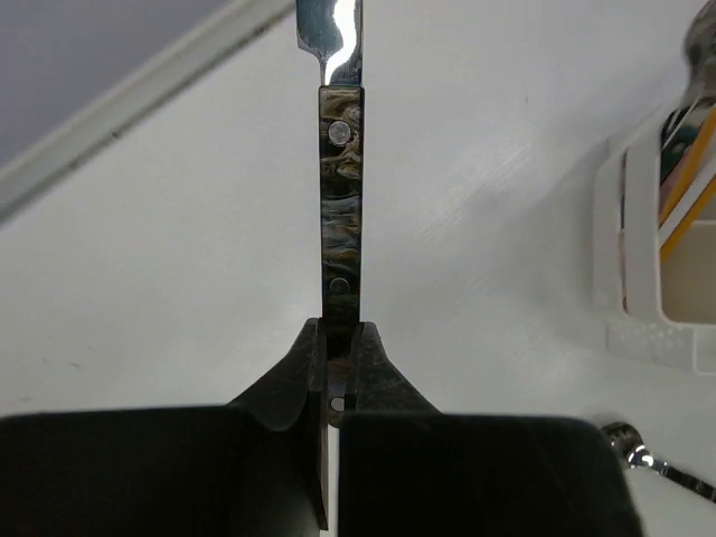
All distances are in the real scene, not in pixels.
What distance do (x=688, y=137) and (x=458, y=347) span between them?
8.72 inches

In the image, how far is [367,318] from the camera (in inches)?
15.01

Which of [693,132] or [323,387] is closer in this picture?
[323,387]

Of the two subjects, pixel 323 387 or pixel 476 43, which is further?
pixel 476 43

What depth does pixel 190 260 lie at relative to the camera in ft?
1.243

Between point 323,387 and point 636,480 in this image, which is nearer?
point 323,387

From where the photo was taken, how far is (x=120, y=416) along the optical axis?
0.034m

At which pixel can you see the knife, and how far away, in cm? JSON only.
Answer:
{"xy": [339, 190], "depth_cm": 12.2}

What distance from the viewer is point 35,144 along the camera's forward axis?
385mm

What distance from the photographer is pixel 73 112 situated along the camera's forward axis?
0.385 metres

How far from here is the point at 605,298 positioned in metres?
0.335

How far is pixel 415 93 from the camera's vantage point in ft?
1.277

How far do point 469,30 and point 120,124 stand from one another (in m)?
0.325

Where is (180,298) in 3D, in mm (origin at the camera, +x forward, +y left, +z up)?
(378, 156, -20)

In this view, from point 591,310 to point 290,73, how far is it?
0.341 metres

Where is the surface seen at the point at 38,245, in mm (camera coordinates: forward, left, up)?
(376, 280, 25)

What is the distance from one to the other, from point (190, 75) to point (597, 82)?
0.369 metres

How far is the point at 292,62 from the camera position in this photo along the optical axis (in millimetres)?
387
